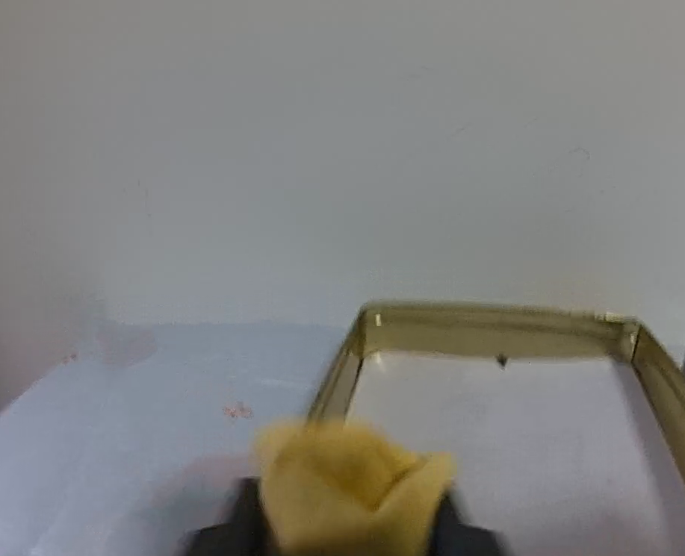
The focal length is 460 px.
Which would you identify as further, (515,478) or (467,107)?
(467,107)

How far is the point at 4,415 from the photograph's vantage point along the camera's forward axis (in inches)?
11.50

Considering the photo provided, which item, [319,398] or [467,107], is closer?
[319,398]

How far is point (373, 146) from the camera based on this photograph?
0.340 m

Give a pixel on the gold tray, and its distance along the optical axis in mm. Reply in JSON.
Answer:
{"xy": [681, 404], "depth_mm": 192}

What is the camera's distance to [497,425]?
237 mm

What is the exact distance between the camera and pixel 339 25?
12.20 inches

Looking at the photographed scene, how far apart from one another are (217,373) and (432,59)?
0.938 feet

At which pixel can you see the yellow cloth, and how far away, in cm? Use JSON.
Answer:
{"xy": [352, 509], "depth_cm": 9.9}

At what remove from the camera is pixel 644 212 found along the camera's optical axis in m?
0.304

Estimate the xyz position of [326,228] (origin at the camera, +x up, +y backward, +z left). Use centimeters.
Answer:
(4.0, -37.2, 1.3)

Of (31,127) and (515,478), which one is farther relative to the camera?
(31,127)

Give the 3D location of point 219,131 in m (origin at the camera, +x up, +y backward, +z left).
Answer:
(0.125, -0.359, 0.100)

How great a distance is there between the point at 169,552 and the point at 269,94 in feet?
1.053

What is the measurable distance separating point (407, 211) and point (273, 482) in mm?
274

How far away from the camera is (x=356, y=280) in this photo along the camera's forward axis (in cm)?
38.2

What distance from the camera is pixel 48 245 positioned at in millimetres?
437

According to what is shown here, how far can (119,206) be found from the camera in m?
0.403

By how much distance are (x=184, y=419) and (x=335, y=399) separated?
11.7 cm
